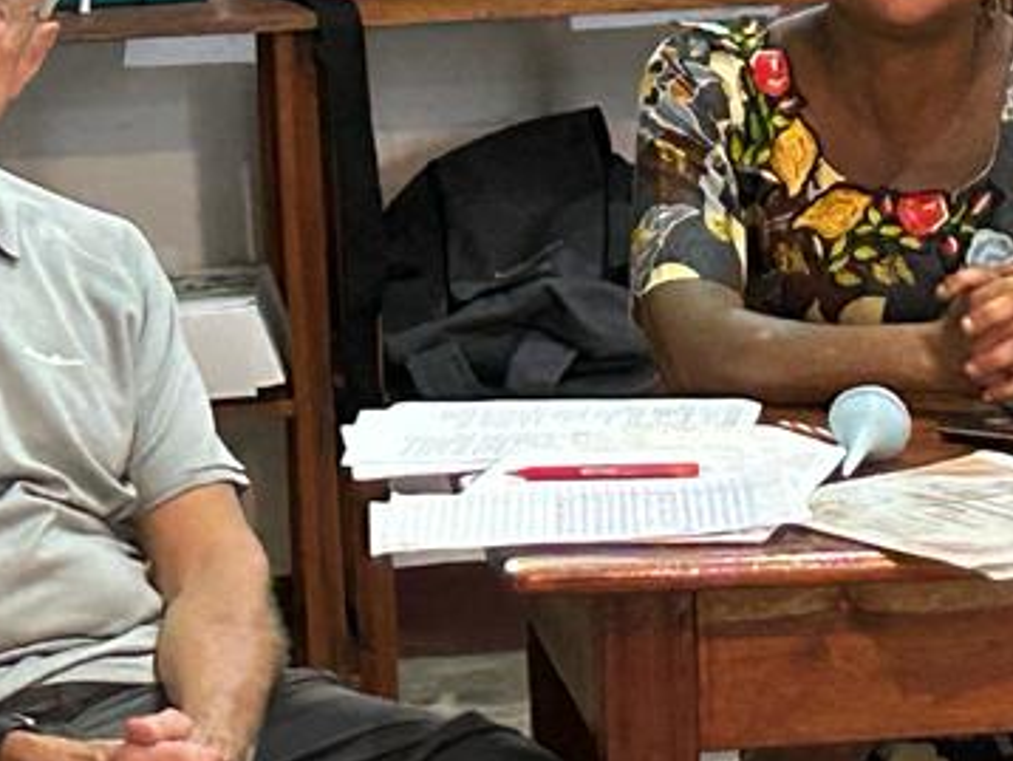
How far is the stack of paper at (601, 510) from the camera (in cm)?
309.6
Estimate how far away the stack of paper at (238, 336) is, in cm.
560.9
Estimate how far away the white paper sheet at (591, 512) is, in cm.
294.7
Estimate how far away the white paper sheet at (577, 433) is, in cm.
322.9
